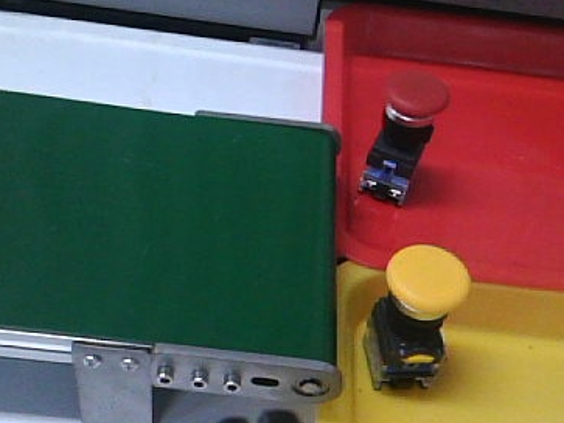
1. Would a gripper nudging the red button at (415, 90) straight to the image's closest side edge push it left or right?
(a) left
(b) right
b
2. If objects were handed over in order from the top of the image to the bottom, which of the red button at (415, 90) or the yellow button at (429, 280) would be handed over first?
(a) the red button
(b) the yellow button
a
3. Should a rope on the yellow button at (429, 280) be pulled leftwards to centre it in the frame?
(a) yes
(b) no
a
